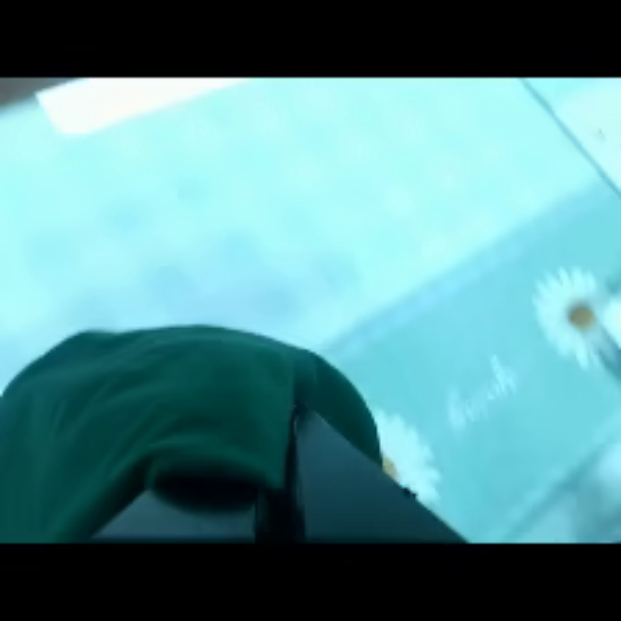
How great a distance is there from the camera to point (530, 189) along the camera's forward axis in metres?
0.770

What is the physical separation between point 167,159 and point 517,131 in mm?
423

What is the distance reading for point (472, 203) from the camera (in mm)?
740

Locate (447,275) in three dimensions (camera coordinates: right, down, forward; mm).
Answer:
(166, -48, 698)

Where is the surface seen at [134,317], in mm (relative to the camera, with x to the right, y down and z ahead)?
(-137, -3, 590)

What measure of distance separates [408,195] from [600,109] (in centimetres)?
32.5

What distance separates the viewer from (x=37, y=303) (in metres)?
0.567

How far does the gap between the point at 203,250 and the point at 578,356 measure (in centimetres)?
40.8

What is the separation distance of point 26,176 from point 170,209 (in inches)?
5.18

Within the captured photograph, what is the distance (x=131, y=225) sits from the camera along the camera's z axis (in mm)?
619

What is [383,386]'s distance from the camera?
634mm

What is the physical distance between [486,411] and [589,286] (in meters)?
0.210

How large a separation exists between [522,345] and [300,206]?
272 mm

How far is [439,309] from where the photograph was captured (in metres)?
0.682

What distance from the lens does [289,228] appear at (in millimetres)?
672

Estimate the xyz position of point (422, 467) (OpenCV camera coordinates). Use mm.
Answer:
(123, 135, 613)

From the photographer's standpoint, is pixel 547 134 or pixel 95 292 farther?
pixel 547 134

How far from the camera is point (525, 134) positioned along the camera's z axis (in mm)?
799

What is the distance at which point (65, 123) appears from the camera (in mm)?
633
